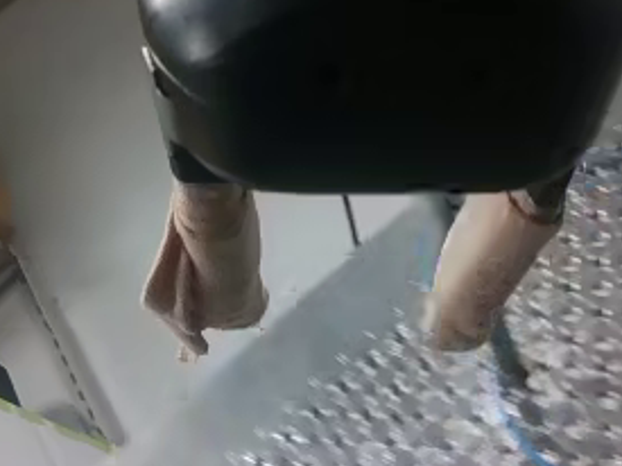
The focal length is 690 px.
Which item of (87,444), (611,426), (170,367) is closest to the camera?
(611,426)

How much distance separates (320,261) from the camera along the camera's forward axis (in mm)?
1272

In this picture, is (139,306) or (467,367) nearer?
(467,367)

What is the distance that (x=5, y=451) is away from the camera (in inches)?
33.58

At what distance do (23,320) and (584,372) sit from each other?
136.1cm

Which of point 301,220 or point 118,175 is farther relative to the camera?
point 118,175

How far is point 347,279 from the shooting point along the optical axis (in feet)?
1.30

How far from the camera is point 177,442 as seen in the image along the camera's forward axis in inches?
14.99

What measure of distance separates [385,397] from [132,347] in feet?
3.46

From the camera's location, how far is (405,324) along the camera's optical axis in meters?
0.37

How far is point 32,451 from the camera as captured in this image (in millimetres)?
909

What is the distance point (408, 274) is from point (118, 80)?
5.085 feet

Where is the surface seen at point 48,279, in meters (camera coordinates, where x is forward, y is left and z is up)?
(1.491, 0.568, -0.101)

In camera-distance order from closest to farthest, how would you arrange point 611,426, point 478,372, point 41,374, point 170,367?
point 611,426, point 478,372, point 170,367, point 41,374

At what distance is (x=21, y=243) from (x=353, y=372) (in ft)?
4.57

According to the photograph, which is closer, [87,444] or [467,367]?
[467,367]

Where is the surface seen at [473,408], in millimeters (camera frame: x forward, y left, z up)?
(330, -79, -85)

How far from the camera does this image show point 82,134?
5.606 ft

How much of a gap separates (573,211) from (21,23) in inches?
83.34

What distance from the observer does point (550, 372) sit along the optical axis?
1.070ft

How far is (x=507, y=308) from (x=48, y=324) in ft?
4.14

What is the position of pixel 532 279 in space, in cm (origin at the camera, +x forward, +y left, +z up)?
(35.4, -11.4, -2.4)

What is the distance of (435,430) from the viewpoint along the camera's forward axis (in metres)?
0.33
